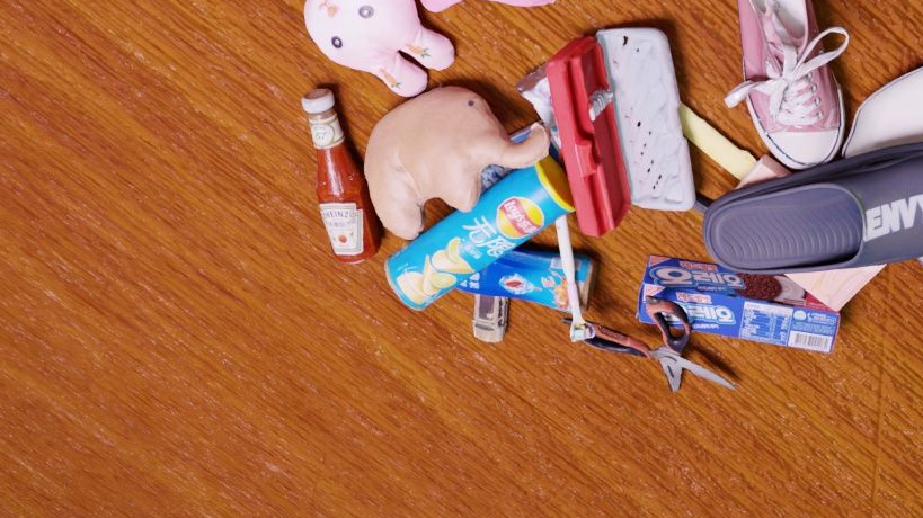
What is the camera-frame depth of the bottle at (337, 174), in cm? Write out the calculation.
Opposite edges: (309, 92), (362, 261)
True span across the view ≈ 19.8 cm
Span in the image = sqrt((362 - 309)^2 + (261 - 92)^2) = 177 px
Focal length ≈ 1030 px
Depth = focal length * true span / span in the image = 1030 * 19.8 / 177 = 115.2 cm
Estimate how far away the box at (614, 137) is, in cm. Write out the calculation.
Opposite edges: (577, 38), (615, 226)
True span across the view ≈ 18.8 cm
Span in the image = sqrt((615 - 577)^2 + (226 - 38)^2) = 192 px
Depth = focal length * true span / span in the image = 1030 * 18.8 / 192 = 100.9 cm
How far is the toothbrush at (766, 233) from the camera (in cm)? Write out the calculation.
Opposite edges: (703, 227), (846, 227)
True span across the view ≈ 14.8 cm
Span in the image = 846 - 703 = 143 px
Depth = focal length * true span / span in the image = 1030 * 14.8 / 143 = 106.6 cm
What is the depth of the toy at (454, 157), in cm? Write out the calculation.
Opposite edges: (376, 214), (543, 126)
True span across the view ≈ 19.4 cm
Span in the image = sqrt((543 - 376)^2 + (214 - 126)^2) = 189 px
Depth = focal length * true span / span in the image = 1030 * 19.4 / 189 = 105.7 cm
